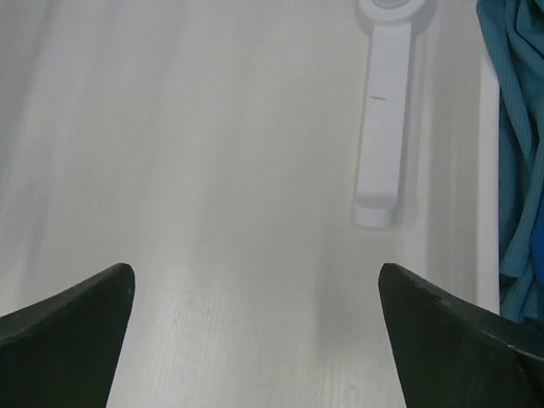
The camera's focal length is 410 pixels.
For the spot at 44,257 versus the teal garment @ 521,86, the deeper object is the spot at 44,257.
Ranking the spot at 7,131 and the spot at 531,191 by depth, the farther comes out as the spot at 7,131.
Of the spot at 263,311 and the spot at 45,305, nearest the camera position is the spot at 45,305.
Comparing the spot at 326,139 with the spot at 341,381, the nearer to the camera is the spot at 341,381.
